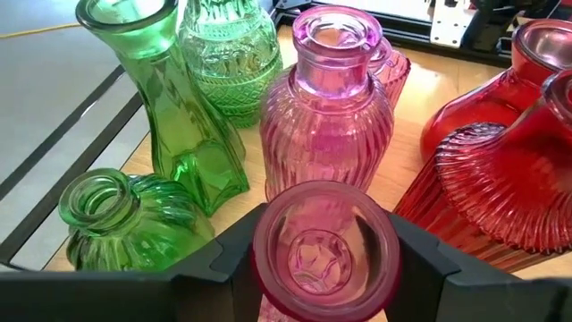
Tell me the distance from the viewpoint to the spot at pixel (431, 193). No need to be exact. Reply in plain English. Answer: About 12 cm.
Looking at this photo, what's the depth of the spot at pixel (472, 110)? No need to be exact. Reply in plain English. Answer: I'd say 18 cm.
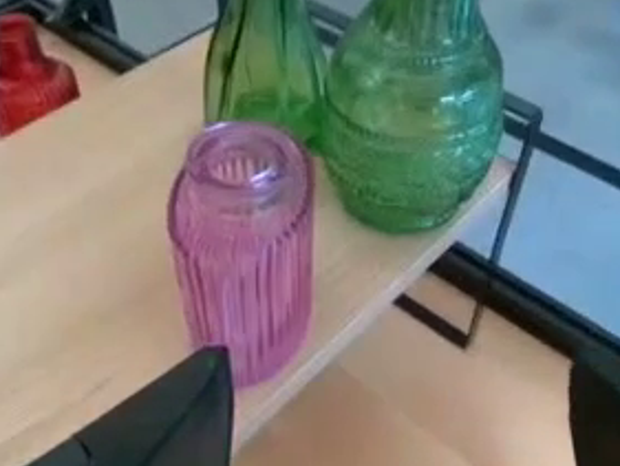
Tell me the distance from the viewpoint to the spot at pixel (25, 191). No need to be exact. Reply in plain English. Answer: About 33 cm.
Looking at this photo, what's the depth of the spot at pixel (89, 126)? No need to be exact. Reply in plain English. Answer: I'd say 36 cm.
